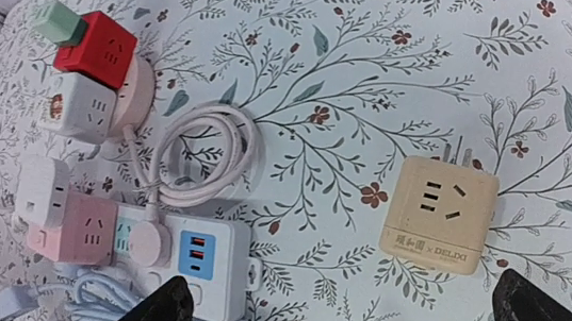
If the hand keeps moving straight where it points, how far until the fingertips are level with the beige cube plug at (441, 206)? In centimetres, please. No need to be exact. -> I'd say 8 centimetres.
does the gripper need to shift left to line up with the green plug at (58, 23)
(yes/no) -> Yes.
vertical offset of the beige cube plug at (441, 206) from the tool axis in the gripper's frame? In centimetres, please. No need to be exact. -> Move the gripper 4 centimetres down.
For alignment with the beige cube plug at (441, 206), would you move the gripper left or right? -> I'm going with right.
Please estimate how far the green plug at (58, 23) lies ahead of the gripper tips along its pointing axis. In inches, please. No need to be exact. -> About 8 inches, forward only.
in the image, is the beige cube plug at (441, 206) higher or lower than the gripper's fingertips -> In the image, the beige cube plug at (441, 206) appears higher than the gripper's fingertips.
